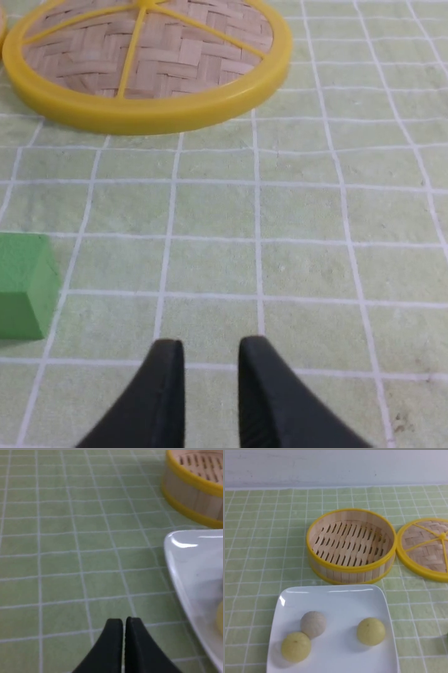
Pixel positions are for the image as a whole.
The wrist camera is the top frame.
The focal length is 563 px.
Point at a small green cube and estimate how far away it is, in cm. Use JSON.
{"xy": [4, 284], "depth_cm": 23.6}
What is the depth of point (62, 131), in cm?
37.7
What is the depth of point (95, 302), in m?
0.27
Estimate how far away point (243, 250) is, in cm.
29.4
